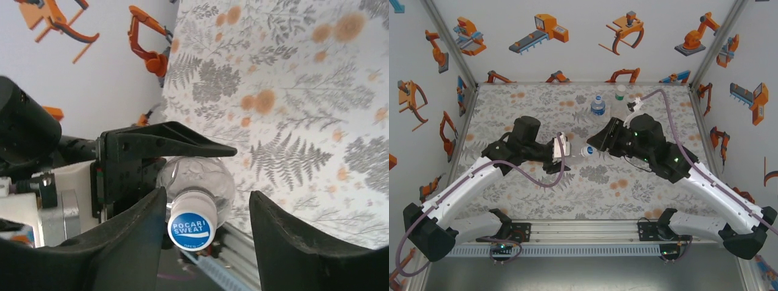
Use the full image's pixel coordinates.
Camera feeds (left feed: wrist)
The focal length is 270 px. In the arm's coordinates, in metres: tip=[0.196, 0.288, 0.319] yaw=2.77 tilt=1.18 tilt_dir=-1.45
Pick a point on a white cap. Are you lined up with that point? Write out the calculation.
White cap: at (192, 226)
Where the gripper would land, going straight down: (381, 188)
Error right in the image ≈ -0.014 m
Error up in the image ≈ -0.019 m
Image right, in the arm's axes = (cos(yaw), sin(yaw)) = (cos(2.77), sin(2.77)) = (-0.932, 0.363)
Image up, in the arm's axes = (-sin(yaw), cos(yaw)) = (-0.363, -0.932)
Move = error right * image right + error up * image up = -0.014 * (-0.932, 0.363) + (-0.019) * (-0.363, -0.932) = (0.020, 0.013) m
Target = tip + move = (0.196, 0.288) + (0.020, 0.013) = (0.216, 0.301) m
Distance to move = sqrt(0.020^2 + 0.013^2) = 0.024 m
Lined up (within 0.02 m)? 0.024 >= 0.02, so no
